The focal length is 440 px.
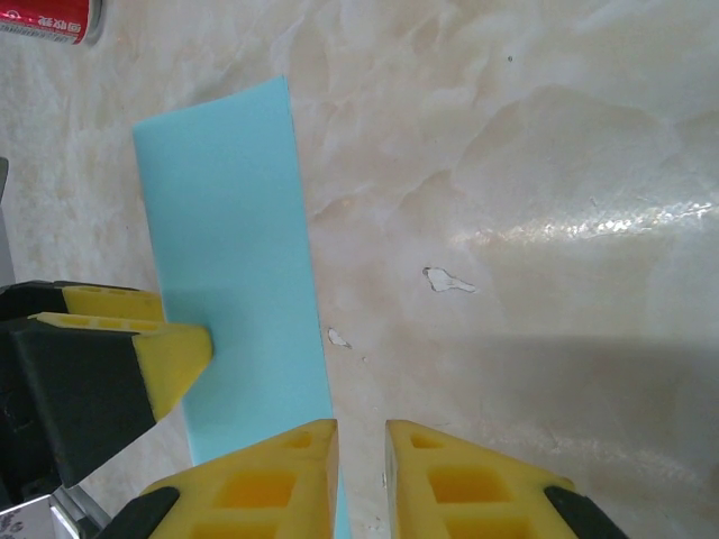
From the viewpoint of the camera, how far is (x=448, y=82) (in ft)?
0.386

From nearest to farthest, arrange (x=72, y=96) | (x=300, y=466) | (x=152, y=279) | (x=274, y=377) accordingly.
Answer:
(x=300, y=466) → (x=274, y=377) → (x=152, y=279) → (x=72, y=96)

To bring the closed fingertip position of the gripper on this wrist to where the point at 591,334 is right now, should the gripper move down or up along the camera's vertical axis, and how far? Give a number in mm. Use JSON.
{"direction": "up", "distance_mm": 21}

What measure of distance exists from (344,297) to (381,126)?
0.193 feet

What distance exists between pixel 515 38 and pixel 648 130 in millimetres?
38

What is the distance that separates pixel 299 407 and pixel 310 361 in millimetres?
23

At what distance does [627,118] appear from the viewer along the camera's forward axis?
91 mm

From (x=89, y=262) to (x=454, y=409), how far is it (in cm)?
33.6

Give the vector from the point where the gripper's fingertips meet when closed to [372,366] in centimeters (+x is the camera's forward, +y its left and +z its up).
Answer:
(5.9, -0.4, 0.4)

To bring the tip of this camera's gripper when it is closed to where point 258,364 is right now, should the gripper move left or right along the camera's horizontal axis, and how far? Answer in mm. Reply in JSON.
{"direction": "left", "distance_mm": 45}

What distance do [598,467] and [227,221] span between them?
163 millimetres

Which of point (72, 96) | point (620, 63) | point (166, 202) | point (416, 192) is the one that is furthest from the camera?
point (72, 96)

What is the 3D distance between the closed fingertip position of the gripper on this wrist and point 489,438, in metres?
0.049

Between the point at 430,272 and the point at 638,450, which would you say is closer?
the point at 638,450

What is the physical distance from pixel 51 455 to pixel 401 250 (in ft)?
0.468

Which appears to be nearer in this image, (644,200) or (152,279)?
(644,200)

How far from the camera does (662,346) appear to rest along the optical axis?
0.093 meters

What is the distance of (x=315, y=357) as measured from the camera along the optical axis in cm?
17.2

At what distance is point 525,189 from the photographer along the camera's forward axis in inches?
4.25

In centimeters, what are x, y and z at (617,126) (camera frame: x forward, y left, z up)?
(9.3, -5.5, 3.1)

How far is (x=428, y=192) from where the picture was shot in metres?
0.127

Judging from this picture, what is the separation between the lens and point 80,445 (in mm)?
155

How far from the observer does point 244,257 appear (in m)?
0.192

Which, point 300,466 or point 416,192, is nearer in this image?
point 300,466

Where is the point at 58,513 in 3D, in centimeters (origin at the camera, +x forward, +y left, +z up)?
(59.9, 41.2, -32.8)

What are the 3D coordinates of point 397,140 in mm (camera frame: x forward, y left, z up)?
(132, -11, 40)

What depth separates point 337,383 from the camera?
166 mm
